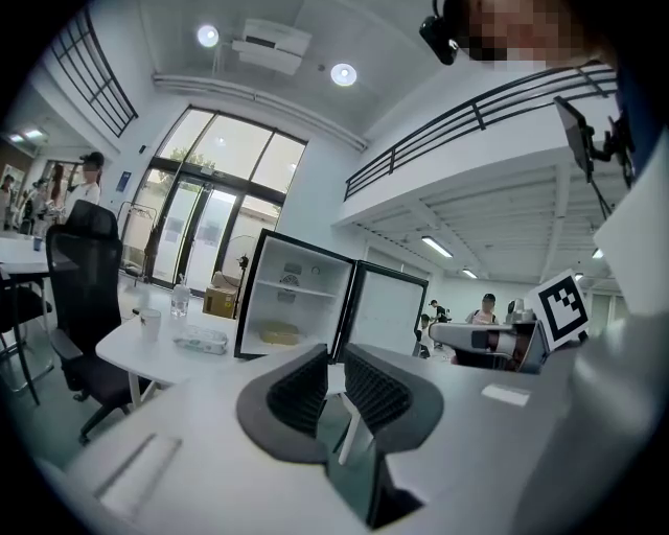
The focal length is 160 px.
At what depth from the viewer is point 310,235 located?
3.26 m

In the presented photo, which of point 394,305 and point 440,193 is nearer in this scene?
point 394,305

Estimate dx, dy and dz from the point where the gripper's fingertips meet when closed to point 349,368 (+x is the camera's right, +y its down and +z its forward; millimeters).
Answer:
(3, 15, -11)

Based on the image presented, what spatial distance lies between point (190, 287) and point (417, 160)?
4.54m

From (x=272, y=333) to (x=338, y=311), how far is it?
0.29 meters

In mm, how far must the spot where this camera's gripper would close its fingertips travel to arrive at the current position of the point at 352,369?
20

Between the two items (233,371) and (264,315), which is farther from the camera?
(264,315)

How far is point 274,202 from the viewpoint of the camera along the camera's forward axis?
323.3 cm

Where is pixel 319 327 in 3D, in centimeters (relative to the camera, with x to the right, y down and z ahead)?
(-7.1, 28.9, 76.5)

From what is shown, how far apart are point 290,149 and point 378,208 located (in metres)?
2.77

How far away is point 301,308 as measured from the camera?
0.80m

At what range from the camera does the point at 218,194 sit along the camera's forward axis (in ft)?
8.93

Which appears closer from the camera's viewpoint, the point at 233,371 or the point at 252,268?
the point at 233,371

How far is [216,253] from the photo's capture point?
2805 millimetres

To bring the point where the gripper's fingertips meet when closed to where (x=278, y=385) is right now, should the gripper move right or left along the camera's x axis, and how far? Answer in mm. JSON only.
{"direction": "left", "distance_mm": 32}

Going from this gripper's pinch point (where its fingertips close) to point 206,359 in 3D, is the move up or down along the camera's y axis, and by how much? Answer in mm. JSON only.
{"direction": "down", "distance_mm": 247}

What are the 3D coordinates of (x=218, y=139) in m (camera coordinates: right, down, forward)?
(-2.574, -2.947, 2.475)

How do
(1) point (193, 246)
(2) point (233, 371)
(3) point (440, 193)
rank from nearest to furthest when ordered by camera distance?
(2) point (233, 371)
(3) point (440, 193)
(1) point (193, 246)

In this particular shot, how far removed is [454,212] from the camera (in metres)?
2.11

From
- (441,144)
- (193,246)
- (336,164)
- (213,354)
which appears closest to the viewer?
(213,354)

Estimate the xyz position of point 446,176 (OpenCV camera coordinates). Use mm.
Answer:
(1187, -988, 1305)

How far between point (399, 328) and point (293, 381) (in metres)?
0.75

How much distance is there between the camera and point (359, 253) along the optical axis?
377.4cm

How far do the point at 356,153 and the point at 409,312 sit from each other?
440.6 cm

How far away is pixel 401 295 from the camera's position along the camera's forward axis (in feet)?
2.31

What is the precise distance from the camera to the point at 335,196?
3.44 meters

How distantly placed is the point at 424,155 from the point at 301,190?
2411mm
